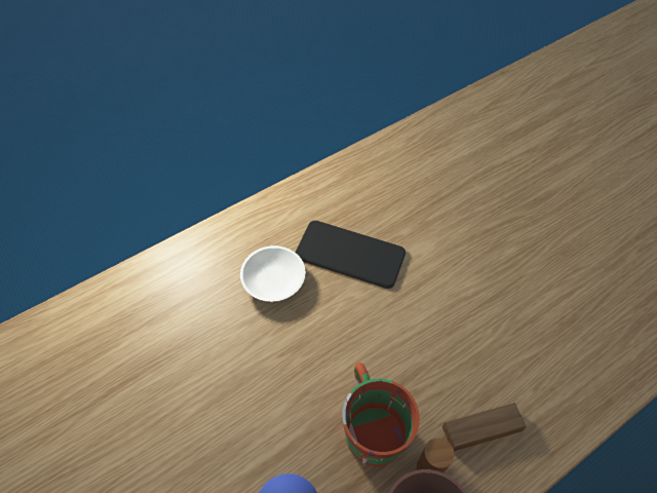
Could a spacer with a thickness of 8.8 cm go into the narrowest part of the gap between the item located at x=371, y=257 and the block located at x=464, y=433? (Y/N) Y
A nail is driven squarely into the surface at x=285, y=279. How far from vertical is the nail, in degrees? 3°
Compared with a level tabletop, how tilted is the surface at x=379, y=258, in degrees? 0°
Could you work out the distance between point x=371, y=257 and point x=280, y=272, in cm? 12.3 cm
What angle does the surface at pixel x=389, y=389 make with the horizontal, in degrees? 85°
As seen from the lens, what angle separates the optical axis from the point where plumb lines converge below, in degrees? 34°
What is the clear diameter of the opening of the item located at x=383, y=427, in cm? 7.4 cm
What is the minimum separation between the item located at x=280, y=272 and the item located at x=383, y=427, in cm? 12.8 cm
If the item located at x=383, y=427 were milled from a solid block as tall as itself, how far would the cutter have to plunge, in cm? 6.8 cm
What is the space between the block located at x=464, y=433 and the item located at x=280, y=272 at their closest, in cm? 23.6 cm
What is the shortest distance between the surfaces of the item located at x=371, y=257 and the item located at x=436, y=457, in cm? 21.3 cm
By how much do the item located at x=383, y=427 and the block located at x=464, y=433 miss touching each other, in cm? 4.2 cm
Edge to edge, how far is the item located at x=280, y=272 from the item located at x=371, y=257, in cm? 1.2 cm
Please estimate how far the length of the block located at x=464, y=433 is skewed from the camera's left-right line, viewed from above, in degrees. 15°
